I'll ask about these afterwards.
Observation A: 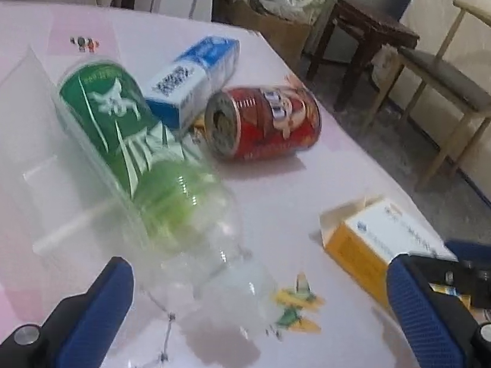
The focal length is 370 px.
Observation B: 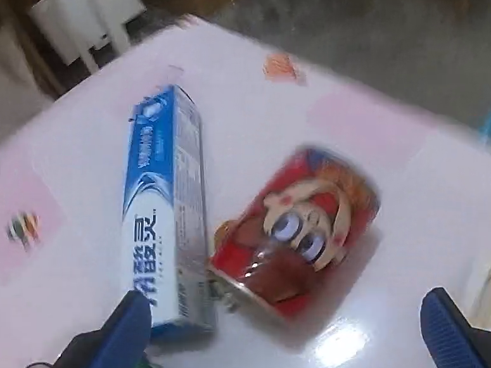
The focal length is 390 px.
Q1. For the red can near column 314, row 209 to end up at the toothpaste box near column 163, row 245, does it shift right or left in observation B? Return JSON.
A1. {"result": "left"}

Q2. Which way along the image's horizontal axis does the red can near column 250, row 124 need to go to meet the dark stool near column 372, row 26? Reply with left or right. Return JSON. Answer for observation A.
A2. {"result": "right"}

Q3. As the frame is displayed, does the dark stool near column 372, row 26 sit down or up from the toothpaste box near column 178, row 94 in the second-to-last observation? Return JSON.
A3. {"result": "up"}

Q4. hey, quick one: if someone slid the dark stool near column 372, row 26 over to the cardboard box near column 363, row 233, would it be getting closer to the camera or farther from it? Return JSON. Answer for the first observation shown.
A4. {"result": "closer"}

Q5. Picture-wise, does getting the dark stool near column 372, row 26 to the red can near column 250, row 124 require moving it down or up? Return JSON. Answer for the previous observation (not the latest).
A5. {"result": "down"}

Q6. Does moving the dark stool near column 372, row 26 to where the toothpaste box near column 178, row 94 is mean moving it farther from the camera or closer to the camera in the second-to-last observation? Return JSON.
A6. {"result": "closer"}

